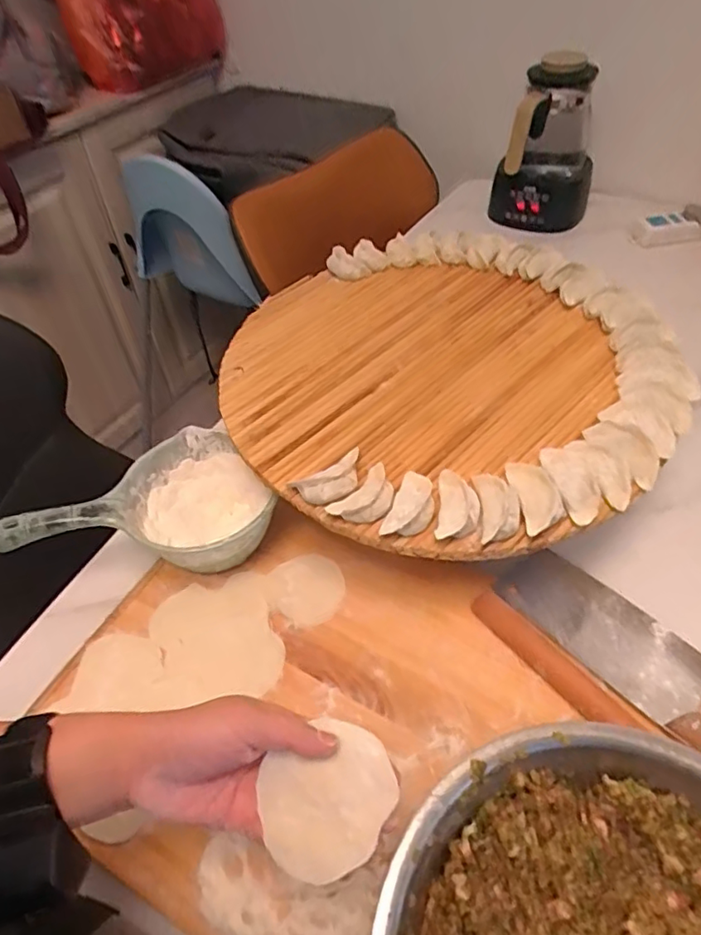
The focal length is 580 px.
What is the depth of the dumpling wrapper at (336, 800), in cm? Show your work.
Edge pixels: (325, 717), (325, 885)
Actual span: about 9.7 cm
Apparent span = 885 - 717 = 168 px
Distance = focal length * actual span / apparent span = 580 * 9.7 / 168 = 33.5 cm
